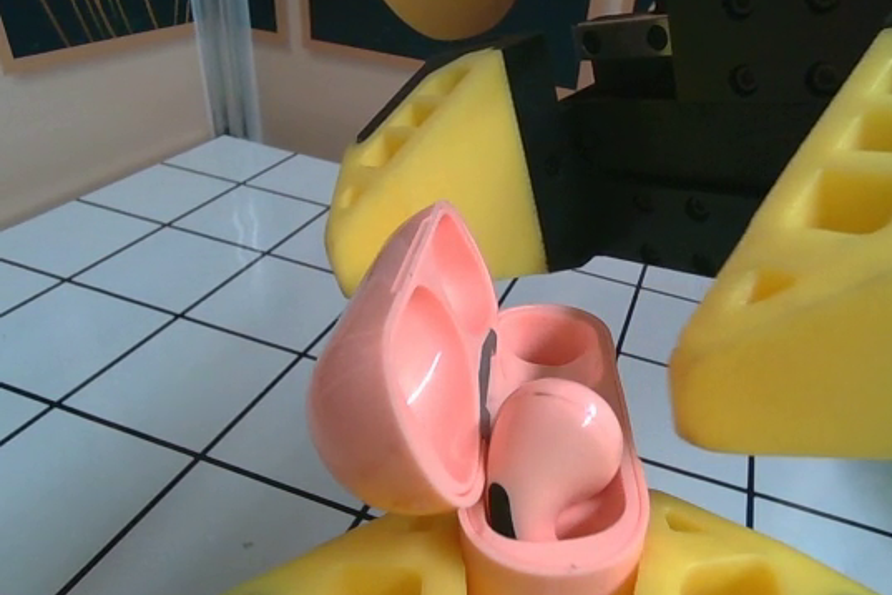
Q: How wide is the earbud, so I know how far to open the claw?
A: 0.014 m
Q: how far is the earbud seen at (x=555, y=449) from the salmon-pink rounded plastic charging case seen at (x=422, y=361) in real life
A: 0.018 m
